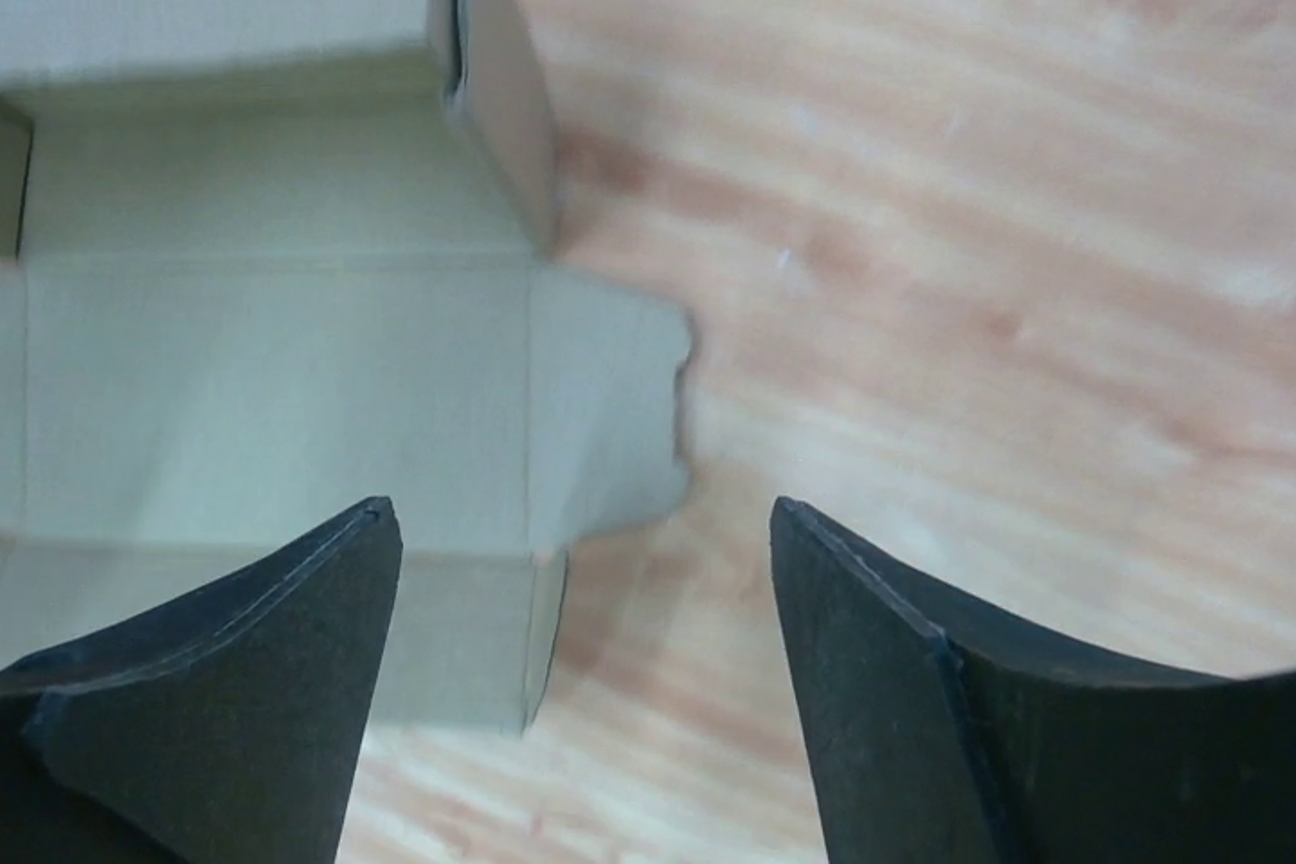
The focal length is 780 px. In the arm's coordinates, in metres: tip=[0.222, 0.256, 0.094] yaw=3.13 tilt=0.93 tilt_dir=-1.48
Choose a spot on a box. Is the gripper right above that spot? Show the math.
Box: pixel (281, 333)
Spot straight below the gripper: (604, 500)
Offset right in the image ≈ -0.102 m
Offset up in the image ≈ 0.052 m
Image right, in the arm's axes = (cos(yaw), sin(yaw)) = (cos(3.13), sin(3.13)) = (-1.000, 0.012)
Image up, in the arm's axes = (-sin(yaw), cos(yaw)) = (-0.012, -1.000)
Move = offset right × image right + offset up × image up = -0.102 × (-1.000, 0.012) + 0.052 × (-0.012, -1.000) = (0.101, -0.053) m
New position = tip + move = (0.222, 0.256) + (0.101, -0.053) = (0.323, 0.203) m
Distance to move = √(0.101² + (-0.053)²) = 0.114 m
Lined up (within 0.02 m)? 0.114 ≥ 0.02, so no
